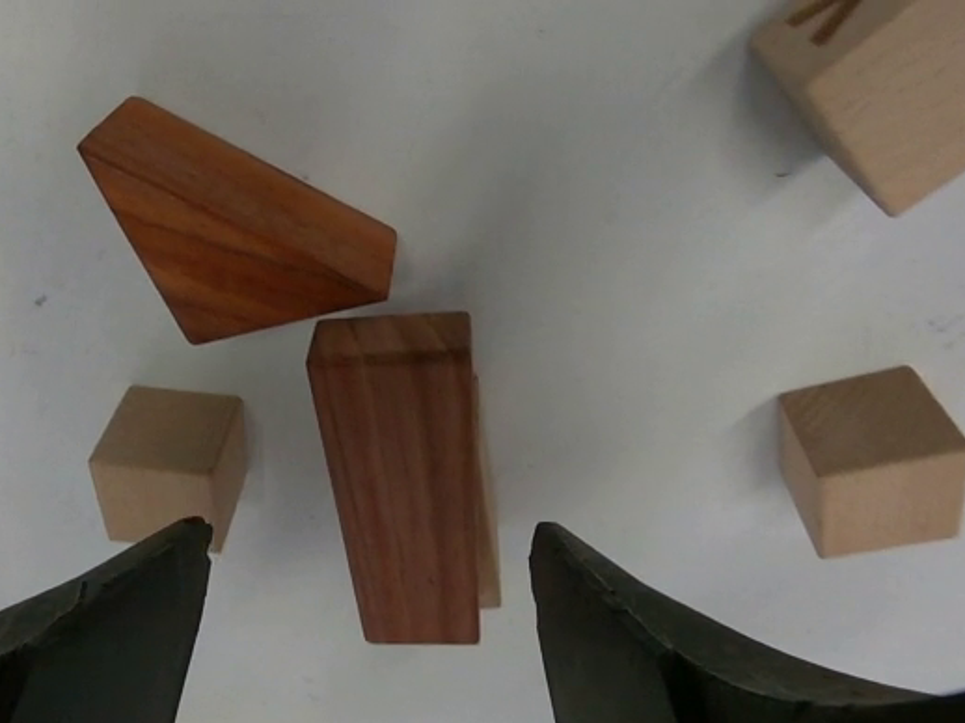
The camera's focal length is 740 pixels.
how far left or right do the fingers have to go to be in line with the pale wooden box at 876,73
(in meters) 0.076 right
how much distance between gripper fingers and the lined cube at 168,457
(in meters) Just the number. 0.056
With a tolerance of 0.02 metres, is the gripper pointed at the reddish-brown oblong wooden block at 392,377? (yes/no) no
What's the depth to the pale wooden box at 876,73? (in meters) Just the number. 0.106
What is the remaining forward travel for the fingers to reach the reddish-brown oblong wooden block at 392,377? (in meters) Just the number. 0.011
